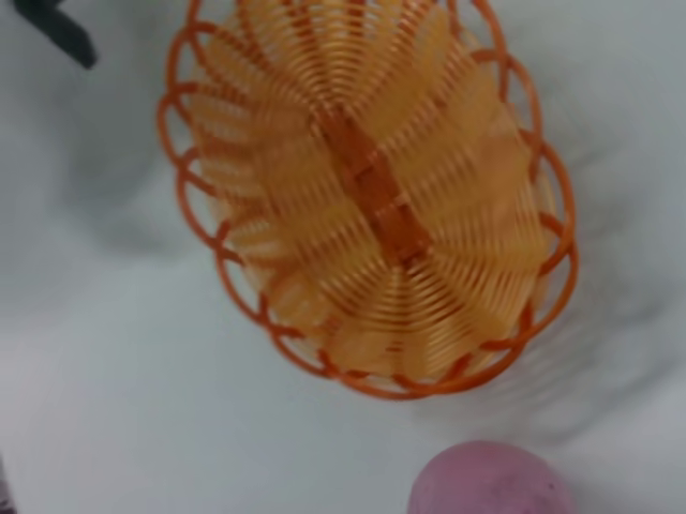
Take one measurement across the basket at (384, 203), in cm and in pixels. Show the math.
Real size ≈ 15.7 cm
Edges: (179, 199), (572, 199)
Size in pixels = 572 - 179 = 393 px
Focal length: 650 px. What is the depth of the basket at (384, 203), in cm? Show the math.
Distance = focal length × real size / size in pixels = 650 × 15.7 / 393 = 26.0 cm
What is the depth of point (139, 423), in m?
0.260
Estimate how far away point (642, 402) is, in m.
0.218
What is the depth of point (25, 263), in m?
0.291
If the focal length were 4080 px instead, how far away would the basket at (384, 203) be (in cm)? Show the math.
Distance = focal length × real size / size in pixels = 4080 × 15.7 / 393 = 163.0 cm
